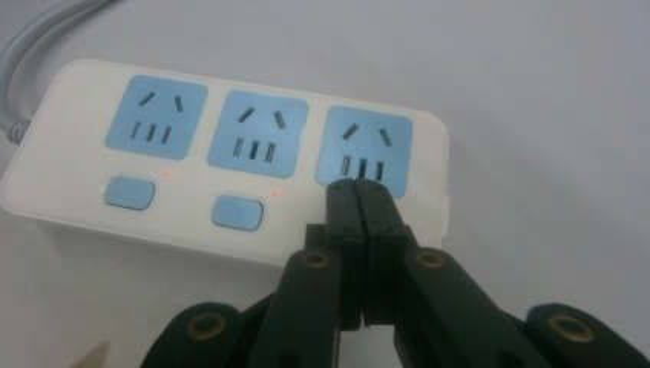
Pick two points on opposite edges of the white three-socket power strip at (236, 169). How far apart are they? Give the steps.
Actual span ~ 16.5 cm
Endpoints: (27, 137), (447, 203)
Span in pixels = sqrt((447 - 27)**2 + (203 - 137)**2) = 425 px
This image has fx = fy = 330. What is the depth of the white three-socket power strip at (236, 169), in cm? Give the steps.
Depth = focal length * actual span / span in pixels = 330 * 16.5 / 425 = 12.8 cm
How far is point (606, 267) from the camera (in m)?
0.145
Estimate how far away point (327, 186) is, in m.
0.122
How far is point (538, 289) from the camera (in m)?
0.142
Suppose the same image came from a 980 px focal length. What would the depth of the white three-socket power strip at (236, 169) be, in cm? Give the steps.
Depth = focal length * actual span / span in pixels = 980 * 16.5 / 425 = 38.0 cm
